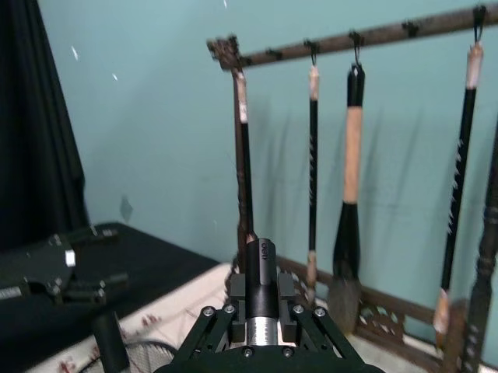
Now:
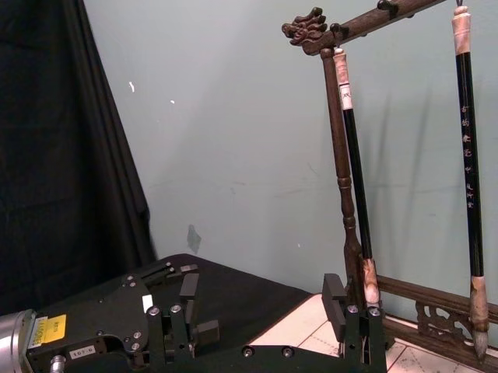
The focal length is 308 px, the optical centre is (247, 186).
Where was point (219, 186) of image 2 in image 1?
[153, 163]
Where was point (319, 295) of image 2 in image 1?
[224, 263]
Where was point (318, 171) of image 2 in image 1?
hidden
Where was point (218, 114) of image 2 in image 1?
[156, 97]
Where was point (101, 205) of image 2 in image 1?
[33, 167]
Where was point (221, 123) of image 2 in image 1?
[158, 106]
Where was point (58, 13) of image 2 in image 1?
out of view
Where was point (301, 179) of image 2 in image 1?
[221, 166]
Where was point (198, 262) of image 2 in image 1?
[127, 230]
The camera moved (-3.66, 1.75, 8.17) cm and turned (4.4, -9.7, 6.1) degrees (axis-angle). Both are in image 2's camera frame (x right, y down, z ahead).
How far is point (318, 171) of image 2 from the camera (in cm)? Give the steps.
Match in image 1: hidden, so can't triangulate
Depth ~ 44.6 cm
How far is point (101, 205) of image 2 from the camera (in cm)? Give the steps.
Match in image 1: (33, 167)
Lens distortion: small
Without the rotation = (33, 167) rotated by (-4.4, 9.7, -6.1) degrees = (103, 209)
Parallax in y = 209 - 205 = 4 px, too small to triangulate
Depth ~ 86.3 cm
